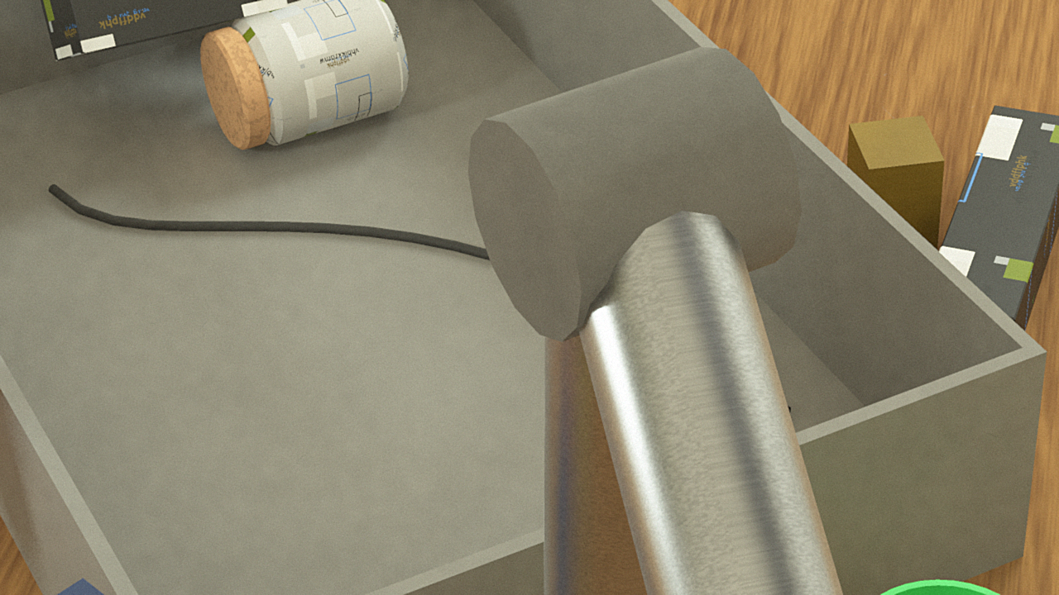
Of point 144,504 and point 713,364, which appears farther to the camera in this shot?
point 144,504

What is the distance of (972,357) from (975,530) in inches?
3.03

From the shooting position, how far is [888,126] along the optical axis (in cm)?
137.3

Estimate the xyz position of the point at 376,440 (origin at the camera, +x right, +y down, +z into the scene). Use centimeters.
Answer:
(-7.3, 6.9, 128.1)

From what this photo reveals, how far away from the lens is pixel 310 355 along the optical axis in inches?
52.49

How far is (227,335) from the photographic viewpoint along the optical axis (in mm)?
1348

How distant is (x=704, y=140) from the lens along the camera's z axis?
26.72 inches

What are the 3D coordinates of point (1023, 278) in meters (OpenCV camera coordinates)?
(0.241, -0.009, 1.304)

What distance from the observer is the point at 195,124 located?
1498 mm

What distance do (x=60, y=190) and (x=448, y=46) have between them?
251 millimetres

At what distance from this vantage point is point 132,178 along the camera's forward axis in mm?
1459

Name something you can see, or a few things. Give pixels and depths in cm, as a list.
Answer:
- jar (304, 69): 143.7 cm

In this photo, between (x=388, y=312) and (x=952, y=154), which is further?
(x=952, y=154)

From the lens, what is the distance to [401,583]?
1036 mm

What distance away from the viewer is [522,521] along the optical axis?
1233mm

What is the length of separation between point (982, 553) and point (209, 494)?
0.359m

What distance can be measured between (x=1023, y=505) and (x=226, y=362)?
1.321 ft

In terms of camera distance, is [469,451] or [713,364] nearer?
[713,364]
